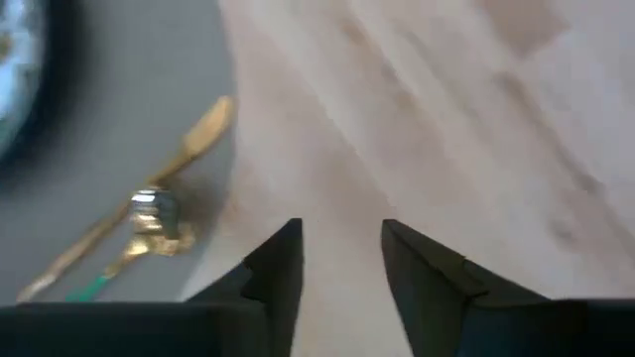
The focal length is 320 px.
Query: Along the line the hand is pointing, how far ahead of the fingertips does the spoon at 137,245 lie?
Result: 8.1 centimeters
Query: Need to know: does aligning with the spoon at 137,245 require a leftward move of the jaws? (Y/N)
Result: Y
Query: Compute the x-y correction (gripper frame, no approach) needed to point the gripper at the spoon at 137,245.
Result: left 12.5 centimeters, down 5.6 centimeters
